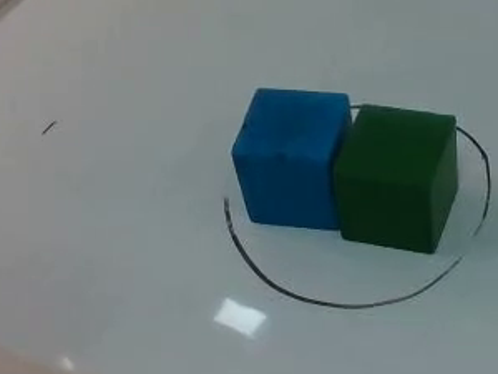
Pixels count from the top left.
Operator: how wide would u say the blue cube at <291, 135> is
Use m.
Robot: 0.050 m
Operator: Distance, the blue cube at <291, 135> to the green cube at <394, 168>? Use m.
Robot: 0.056 m
Operator: How much distance separates the camera from the green cube at <394, 168>? Use m.
Robot: 0.473 m
